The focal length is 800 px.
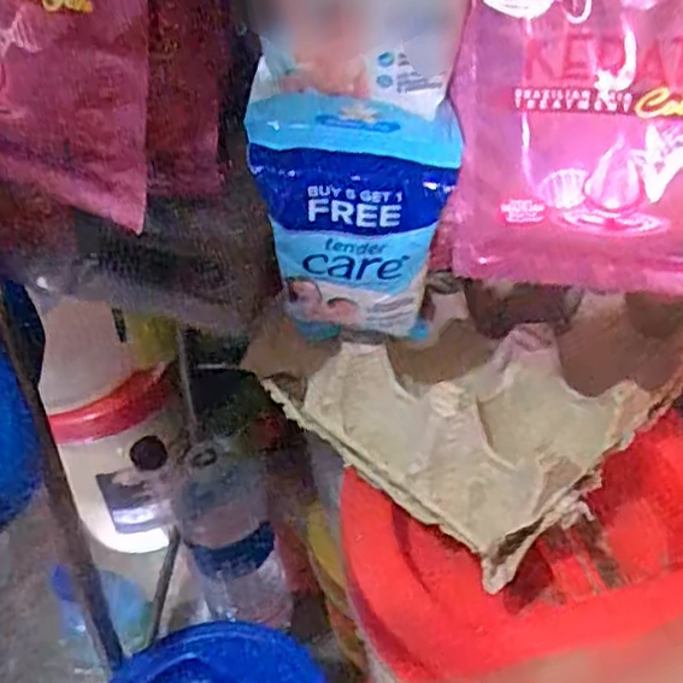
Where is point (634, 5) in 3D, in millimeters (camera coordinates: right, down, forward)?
(66, -76, 176)

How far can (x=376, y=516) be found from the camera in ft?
1.121

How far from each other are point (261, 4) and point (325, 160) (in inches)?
2.02

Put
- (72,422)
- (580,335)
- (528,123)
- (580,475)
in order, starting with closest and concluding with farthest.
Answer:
(528,123)
(580,475)
(580,335)
(72,422)

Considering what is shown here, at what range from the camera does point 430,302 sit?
33.6cm

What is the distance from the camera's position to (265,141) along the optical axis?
0.711 feet

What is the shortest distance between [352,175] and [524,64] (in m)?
0.057

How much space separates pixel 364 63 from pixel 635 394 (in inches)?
6.76

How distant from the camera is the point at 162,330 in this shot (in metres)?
0.642

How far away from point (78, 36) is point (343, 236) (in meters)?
0.099

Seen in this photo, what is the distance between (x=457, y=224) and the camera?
0.233 meters

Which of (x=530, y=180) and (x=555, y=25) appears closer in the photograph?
(x=555, y=25)

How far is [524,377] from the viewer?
12.14 inches

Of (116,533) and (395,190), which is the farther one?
(116,533)

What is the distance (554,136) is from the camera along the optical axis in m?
0.202

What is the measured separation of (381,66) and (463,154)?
0.139 feet

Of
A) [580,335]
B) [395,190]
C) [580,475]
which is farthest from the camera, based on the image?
[580,335]

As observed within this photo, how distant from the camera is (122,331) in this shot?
64.1 centimetres

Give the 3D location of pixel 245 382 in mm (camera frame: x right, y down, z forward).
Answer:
(-84, 36, 702)

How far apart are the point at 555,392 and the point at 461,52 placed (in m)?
0.158

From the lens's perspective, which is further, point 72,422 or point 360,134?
point 72,422

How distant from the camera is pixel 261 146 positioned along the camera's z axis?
0.718ft

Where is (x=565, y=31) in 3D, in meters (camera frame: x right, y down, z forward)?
(0.053, -0.073, 0.184)
